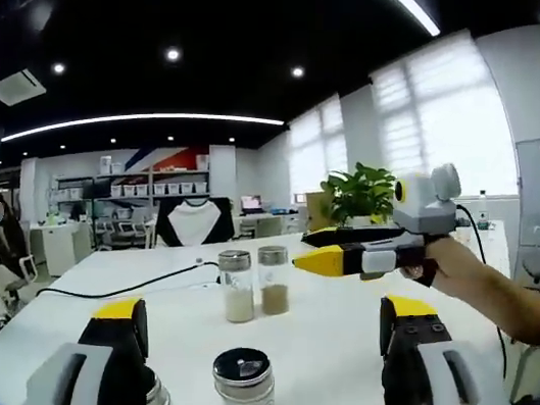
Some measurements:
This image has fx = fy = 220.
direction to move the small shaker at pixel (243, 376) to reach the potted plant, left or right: right
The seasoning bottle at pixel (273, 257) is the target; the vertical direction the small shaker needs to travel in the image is up.
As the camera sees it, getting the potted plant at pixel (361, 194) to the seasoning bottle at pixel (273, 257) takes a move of 0.388 metres left, 0.140 metres down and 0.468 metres back.
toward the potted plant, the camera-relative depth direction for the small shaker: farther
